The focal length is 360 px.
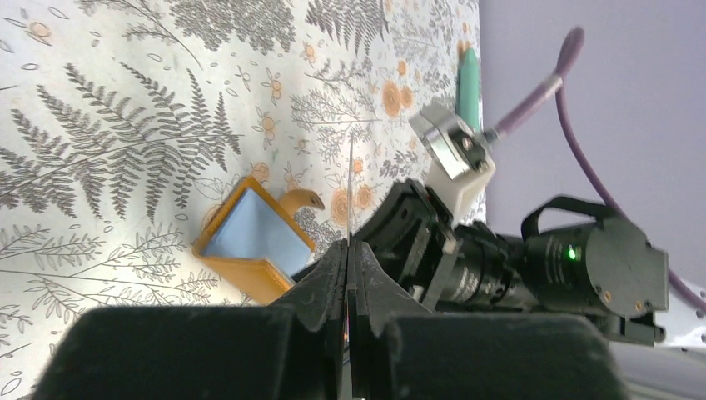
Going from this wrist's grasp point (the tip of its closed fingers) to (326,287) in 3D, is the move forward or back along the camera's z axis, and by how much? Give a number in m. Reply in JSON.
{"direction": "back", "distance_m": 0.057}

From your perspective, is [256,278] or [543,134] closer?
[256,278]

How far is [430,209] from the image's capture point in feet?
0.759

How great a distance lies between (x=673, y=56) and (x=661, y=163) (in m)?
0.176

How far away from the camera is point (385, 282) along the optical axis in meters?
0.096

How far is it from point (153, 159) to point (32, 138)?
6.2 cm

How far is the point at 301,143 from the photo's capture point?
13.62 inches

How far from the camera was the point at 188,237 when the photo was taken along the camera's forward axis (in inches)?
10.17

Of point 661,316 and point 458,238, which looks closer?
point 458,238

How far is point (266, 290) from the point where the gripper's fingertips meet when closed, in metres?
0.119

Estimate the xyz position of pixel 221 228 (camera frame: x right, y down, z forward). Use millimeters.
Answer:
(-99, 19, 266)

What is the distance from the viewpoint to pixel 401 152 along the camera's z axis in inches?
19.53

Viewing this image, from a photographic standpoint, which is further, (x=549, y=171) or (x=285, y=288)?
(x=549, y=171)

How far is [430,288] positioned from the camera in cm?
23.5

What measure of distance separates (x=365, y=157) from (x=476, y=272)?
8.68 inches

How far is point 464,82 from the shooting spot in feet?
2.110

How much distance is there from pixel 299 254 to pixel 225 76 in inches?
6.40

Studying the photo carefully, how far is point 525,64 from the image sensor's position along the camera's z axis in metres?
0.719

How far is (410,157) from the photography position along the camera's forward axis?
1.694 ft

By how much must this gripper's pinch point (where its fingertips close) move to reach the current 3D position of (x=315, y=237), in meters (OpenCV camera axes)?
(-0.038, 0.016, 0.215)

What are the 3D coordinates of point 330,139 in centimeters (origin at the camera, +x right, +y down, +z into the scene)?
(-2.5, -6.8, 38.0)

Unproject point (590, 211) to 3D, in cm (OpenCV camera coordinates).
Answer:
(14.7, 0.5, 22.1)

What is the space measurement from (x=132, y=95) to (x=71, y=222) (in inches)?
3.38

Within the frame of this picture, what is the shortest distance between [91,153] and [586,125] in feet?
2.502

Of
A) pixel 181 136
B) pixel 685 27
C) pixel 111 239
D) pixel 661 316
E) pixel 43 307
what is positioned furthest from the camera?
pixel 685 27

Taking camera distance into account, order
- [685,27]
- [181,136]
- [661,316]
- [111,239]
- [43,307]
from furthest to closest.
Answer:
1. [685,27]
2. [661,316]
3. [181,136]
4. [111,239]
5. [43,307]

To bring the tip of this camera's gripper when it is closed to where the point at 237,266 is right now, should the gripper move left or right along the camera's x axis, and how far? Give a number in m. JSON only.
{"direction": "left", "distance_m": 0.075}
